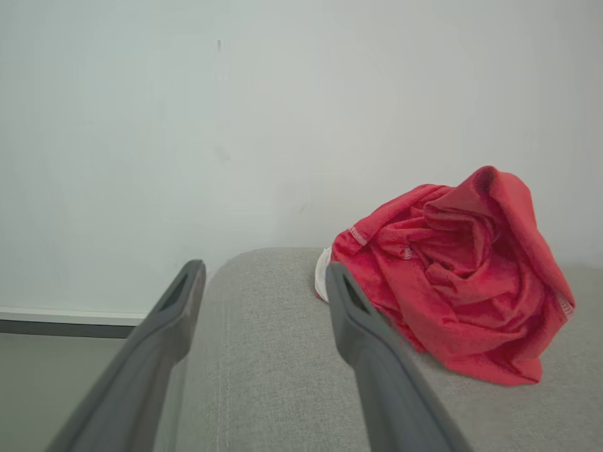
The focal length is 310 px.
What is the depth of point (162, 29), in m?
0.422
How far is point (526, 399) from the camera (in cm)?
23.2
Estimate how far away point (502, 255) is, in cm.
22.6
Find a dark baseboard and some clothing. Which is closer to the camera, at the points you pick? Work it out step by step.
Dark baseboard: pixel (21, 327), depth ≈ 64.8 cm
Clothing: pixel (445, 255), depth ≈ 25.9 cm
Compare the depths: 25.9 < 64.8
Closer: clothing
